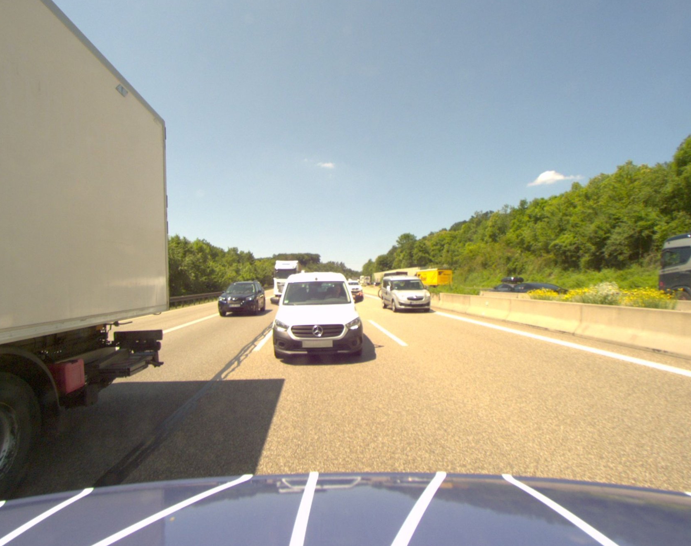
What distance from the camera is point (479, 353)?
861cm

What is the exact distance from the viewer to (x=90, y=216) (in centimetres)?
346

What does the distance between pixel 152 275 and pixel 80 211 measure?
161 cm

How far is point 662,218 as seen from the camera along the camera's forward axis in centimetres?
4160

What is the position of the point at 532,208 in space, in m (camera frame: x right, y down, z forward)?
(36.00, -12.49, 77.80)

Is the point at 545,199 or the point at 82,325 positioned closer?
the point at 82,325

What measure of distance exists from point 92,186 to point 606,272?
174ft

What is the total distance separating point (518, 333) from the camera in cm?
1163

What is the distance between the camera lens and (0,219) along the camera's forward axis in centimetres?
243

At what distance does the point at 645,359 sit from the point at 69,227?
9643 millimetres

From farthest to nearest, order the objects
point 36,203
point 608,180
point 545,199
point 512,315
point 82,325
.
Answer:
point 545,199 → point 608,180 → point 512,315 → point 82,325 → point 36,203

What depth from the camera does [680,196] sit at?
4036 cm

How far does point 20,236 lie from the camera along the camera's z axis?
2602 mm

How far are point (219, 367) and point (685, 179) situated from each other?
4701 centimetres

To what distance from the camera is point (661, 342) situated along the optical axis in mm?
7815

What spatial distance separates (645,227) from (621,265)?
20.0ft

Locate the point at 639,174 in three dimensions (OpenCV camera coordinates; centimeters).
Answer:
(3905, -1303, 5471)

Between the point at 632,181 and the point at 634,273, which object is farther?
the point at 632,181

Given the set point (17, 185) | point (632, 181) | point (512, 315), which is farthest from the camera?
point (632, 181)

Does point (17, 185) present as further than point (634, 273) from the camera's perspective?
No

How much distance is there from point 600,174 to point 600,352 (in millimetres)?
67379

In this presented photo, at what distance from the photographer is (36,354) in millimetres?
2719

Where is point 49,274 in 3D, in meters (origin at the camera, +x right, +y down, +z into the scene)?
(-2.44, 0.01, 2.88)
